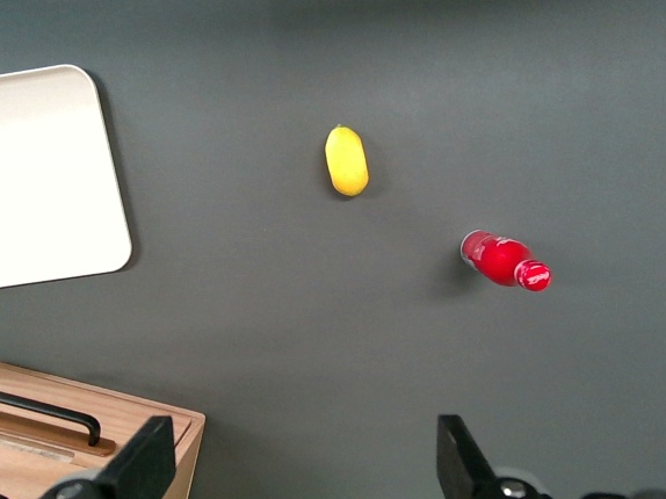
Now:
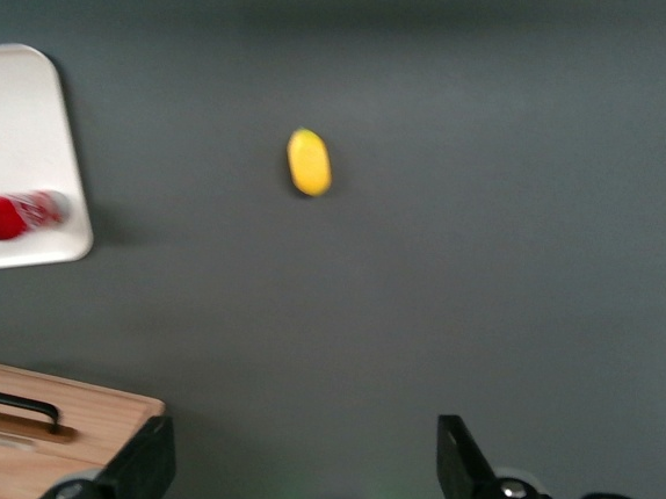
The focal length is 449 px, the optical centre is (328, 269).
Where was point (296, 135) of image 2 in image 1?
[332, 133]
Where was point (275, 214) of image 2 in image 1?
[314, 218]
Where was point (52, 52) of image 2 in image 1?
[93, 68]
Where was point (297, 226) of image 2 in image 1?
[337, 230]
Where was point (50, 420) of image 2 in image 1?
[89, 432]
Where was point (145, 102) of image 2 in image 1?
[180, 110]
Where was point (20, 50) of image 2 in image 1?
[64, 69]
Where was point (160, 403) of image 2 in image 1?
[202, 417]
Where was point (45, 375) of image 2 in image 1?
[93, 387]
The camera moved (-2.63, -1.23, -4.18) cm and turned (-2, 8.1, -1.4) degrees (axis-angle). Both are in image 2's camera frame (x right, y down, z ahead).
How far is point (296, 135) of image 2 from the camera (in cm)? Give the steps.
Match in image 1: (332, 133)
Lens distortion: small
Corrected for the turn = (332, 133) rotated by (2, -8.1, 1.4) degrees = (271, 114)
Parallax in x = 271 - 296 = -25 px
Pixels from centre = 271 - 328 = -57 px
Depth = (focal length * move right - pixels from centre * move ahead) / parallax = (449 * (-2.63) - (-57) * (-4.18)) / (-25) = (-1180.87 - 238.26) / (-25) = -1419.13 / (-25) = 56.8 cm
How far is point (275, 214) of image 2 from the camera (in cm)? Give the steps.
Match in image 1: (314, 218)
Lens distortion: small
Corrected for the turn = (314, 218) rotated by (2, -8.1, 1.4) degrees = (251, 200)
Parallax in x = 251 - 275 = -24 px
Pixels from centre = 251 - 328 = -77 px
Depth = (focal length * move right - pixels from centre * move ahead) / parallax = (449 * (-2.63) - (-77) * (-4.18)) / (-24) = (-1180.87 - 321.86) / (-24) = -1502.73 / (-24) = 62.6 cm
